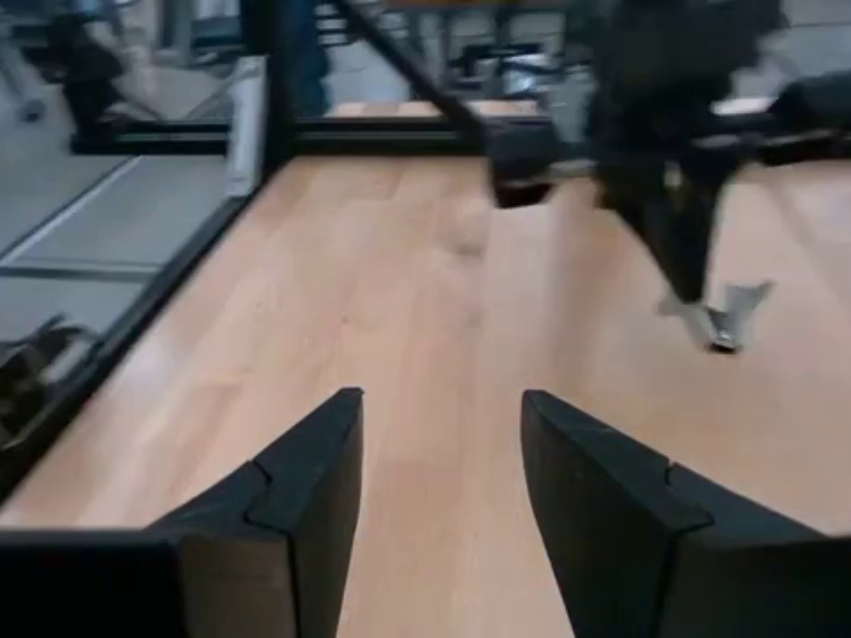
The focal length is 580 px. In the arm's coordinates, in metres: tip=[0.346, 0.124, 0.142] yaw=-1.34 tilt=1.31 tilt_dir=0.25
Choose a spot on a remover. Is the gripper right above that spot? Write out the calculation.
Remover: at (724, 319)
Going straight down, the gripper lands: below the image
Offset right in the image ≈ 0.180 m
Offset up in the image ≈ 0.207 m
Image right, in the arm's axes = (cos(yaw), sin(yaw)) = (cos(-1.34), sin(-1.34)) = (0.229, -0.973)
Image up, in the arm's axes = (-sin(yaw), cos(yaw)) = (0.973, 0.229)
Move = offset right · image right + offset up · image up = 0.180 · (0.229, -0.973) + 0.207 · (0.973, 0.229) = (0.243, -0.128) m
Target = tip + move = (0.346, 0.124) + (0.243, -0.128) = (0.589, -0.004) m
Length of the move = √(0.243² + (-0.128)²) = 0.275 m
Lined up (within 0.02 m)? 0.275 ≥ 0.02, so no
